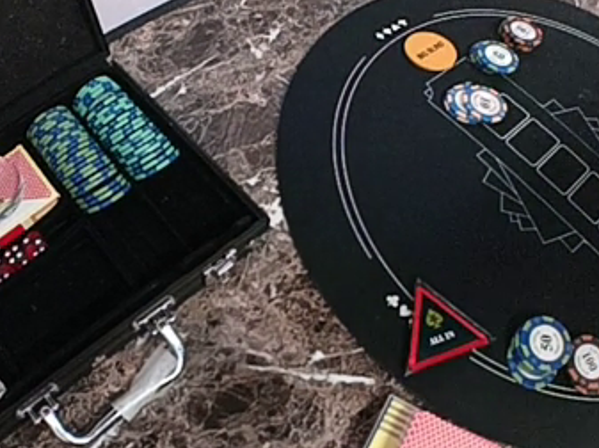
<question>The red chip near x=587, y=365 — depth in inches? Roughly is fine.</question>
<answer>16</answer>
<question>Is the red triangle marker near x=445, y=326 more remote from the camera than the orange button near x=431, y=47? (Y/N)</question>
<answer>N</answer>
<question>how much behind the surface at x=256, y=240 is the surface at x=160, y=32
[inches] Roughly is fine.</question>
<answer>4</answer>
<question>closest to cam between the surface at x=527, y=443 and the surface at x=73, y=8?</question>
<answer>surface at x=527, y=443</answer>
